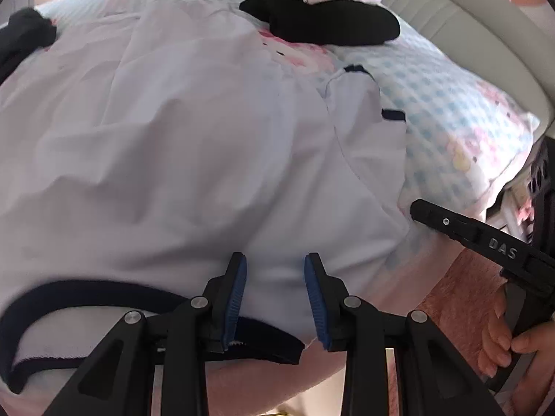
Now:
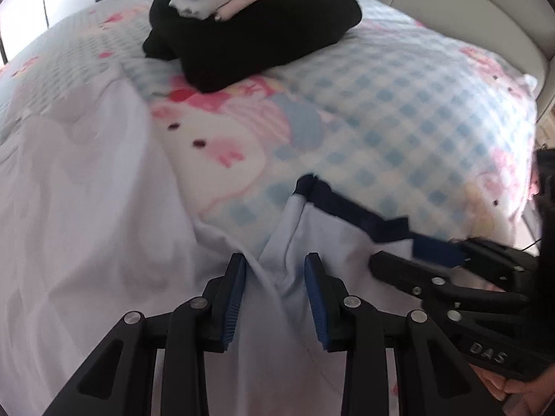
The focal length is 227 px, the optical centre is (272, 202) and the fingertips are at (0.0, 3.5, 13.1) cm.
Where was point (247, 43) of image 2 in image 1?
[318, 23]
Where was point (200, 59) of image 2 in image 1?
[287, 20]
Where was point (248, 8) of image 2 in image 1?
[326, 2]
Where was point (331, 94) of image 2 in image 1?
[363, 65]
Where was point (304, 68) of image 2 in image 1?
[349, 49]
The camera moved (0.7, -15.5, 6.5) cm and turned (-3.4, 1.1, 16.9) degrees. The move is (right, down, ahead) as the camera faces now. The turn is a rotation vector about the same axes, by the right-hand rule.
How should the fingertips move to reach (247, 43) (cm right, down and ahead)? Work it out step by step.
Match in image 1: (318, 23)
Lens distortion: too large to triangulate
Estimated depth ~ 21.1 cm
Right of the camera ~ -2.9 cm
Down from the camera ~ -18.0 cm
From the fingertips = (right, down, depth) - fingertips = (-2.9, -18.0, 21.1) - (0.0, 3.5, 13.1) = (-2.9, -21.5, 8.0) cm
Would the fingertips close on that exact spot? no
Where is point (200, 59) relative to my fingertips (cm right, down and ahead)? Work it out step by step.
Match in image 1: (287, 20)
Lens distortion: too large to triangulate
Estimated depth ~ 19.7 cm
Right of the camera ~ -7.6 cm
Down from the camera ~ -15.1 cm
From the fingertips = (right, down, depth) - fingertips = (-7.6, -15.1, 19.7) - (0.0, 3.5, 13.1) = (-7.6, -18.6, 6.6) cm
Would the fingertips close on that exact spot? no
